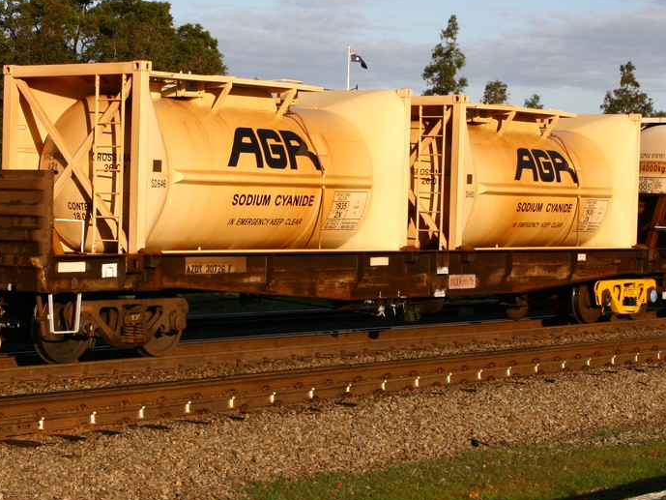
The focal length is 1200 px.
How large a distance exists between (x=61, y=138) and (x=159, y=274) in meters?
2.15

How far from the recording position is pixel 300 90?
1686 centimetres

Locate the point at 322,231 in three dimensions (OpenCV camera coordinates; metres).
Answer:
(-0.15, -0.26, 16.65)

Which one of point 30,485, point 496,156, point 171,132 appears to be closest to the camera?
point 30,485

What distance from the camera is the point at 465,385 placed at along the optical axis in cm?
1481

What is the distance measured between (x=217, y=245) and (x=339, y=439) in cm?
464

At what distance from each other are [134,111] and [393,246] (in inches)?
197

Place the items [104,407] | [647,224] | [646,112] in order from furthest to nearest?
1. [646,112]
2. [647,224]
3. [104,407]

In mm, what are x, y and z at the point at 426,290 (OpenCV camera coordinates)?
(1400, 608, 17981)

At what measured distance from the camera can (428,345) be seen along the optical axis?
18304 millimetres

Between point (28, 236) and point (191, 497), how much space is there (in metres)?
5.31

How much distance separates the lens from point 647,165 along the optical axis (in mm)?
23748

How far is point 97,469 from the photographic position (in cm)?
966

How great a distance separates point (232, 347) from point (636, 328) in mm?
8384

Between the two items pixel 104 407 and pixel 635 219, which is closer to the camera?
pixel 104 407

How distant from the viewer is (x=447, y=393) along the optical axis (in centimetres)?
1417

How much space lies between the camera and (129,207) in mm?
14294

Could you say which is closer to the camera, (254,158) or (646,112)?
(254,158)

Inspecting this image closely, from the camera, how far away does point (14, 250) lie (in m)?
13.6

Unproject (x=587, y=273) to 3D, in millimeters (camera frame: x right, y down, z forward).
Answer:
(4374, 401, 20820)

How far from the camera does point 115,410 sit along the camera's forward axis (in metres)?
11.6

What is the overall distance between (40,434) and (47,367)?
3.20 metres

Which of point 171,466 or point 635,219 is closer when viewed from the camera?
point 171,466
